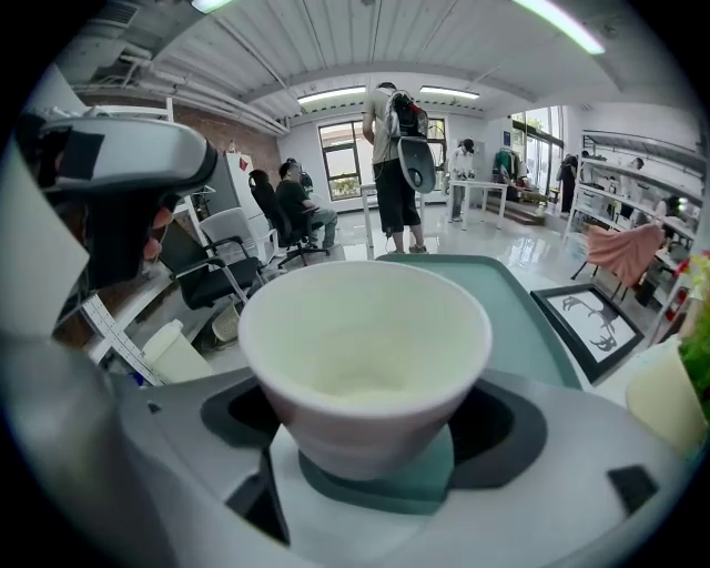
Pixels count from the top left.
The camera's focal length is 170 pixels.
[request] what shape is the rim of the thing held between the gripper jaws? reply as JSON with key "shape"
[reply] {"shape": "round"}
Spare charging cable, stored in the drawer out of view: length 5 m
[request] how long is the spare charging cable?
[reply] The spare charging cable is 5 m long.
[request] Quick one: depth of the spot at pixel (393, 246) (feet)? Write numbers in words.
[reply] seven feet
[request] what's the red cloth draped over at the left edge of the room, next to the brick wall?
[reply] The pinkish cloth is on the right side of the room, draped over a chair near the shelves, not by the brick wall.
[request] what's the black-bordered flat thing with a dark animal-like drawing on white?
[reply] It's a framed picture.
